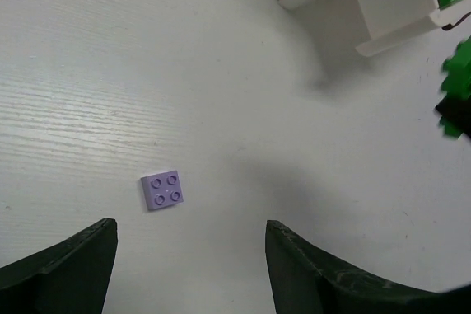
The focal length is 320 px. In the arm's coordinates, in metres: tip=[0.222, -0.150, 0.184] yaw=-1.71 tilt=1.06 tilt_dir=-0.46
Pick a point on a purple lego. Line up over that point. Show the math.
Purple lego: at (162, 191)
Where the gripper would land: (105, 221)
Gap right in the picture ~ 0.048 m
Gap up in the picture ~ 0.029 m
Picture right, in the arm's axes = (cos(yaw), sin(yaw)) = (cos(-1.71), sin(-1.71)) = (-0.139, -0.990)
Picture up, in the arm's axes = (-sin(yaw), cos(yaw)) = (0.990, -0.139)
Move = gap right * picture right + gap up * picture up = 0.048 * (-0.139, -0.990) + 0.029 * (0.990, -0.139) = (0.022, -0.052) m
Goal = tip + move = (0.222, -0.150) + (0.022, -0.052) = (0.244, -0.202) m
Length of the move = sqrt(0.022**2 + (-0.052)**2) = 0.056 m
Already lined up (within 0.02 m)? 0.056 >= 0.02, so no
